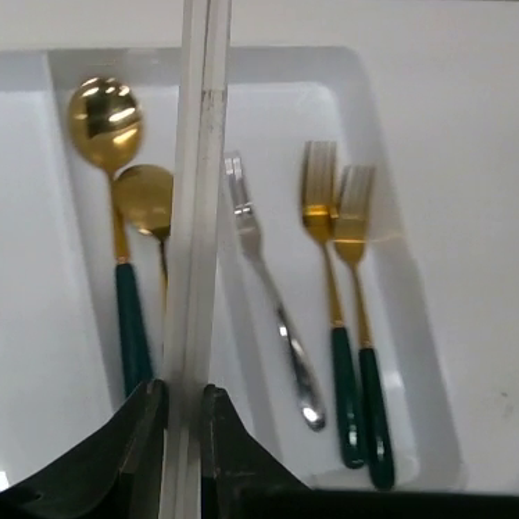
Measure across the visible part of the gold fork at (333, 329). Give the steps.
Physical size ≈ 19.6 cm
Edges: (315, 141), (347, 466)
Size in pixels = √((347 - 315)² + (466 - 141)²) = 327 px
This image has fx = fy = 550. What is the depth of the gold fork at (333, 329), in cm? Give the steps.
Distance from the camera = focal length × physical size / size in pixels = 550 × 19.6 / 327 = 33.0 cm
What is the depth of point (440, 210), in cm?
36.4
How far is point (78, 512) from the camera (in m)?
0.058
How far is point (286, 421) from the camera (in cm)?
30.9
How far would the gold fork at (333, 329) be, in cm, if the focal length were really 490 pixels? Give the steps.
Distance from the camera = focal length × physical size / size in pixels = 490 × 19.6 / 327 = 29.4 cm
